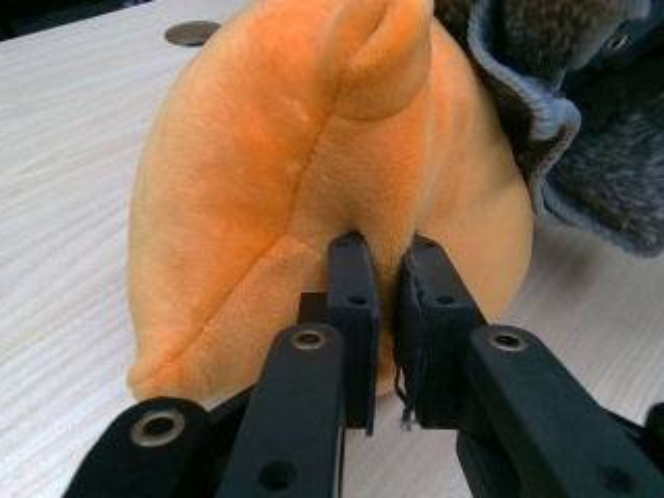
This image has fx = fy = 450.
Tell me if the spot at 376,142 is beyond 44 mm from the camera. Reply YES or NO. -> YES.
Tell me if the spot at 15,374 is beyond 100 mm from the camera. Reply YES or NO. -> YES.
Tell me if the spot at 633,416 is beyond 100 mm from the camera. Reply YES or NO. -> YES.
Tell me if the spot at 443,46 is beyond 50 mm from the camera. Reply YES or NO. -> YES.
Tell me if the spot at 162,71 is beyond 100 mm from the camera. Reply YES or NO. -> YES.
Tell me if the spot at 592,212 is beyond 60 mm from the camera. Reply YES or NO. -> YES.
